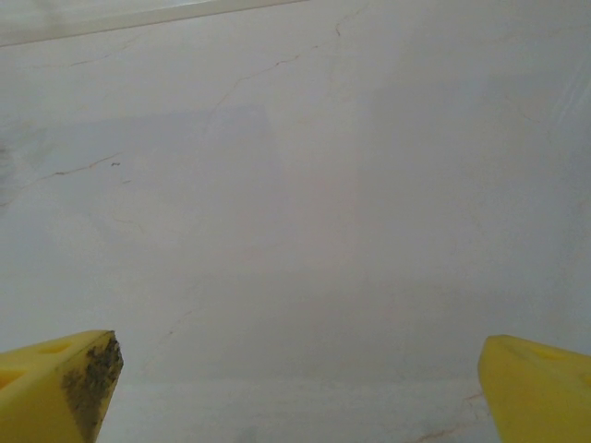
Question: Next, the distance between the point at (x=32, y=122) and the point at (x=287, y=61). (Unit: inches)
Answer: Around 8.8 inches.

Question: camera to the point at (x=453, y=286) longer than camera to the point at (x=32, y=122)? True or false?
Answer: false

Question: distance from camera to the point at (x=449, y=186) (inches)?
Answer: It's about 7.8 inches away.

Question: What distance is the point at (x=99, y=357) from the camera at (inches)?
Answer: Looks like 3.4 inches.

Question: From the camera, how far is the point at (x=230, y=113) (inches)?
Answer: About 10.6 inches.

Question: what is distance of the point at (x=287, y=61) to the camera
(Unit: inches)
Answer: That's 12.0 inches.

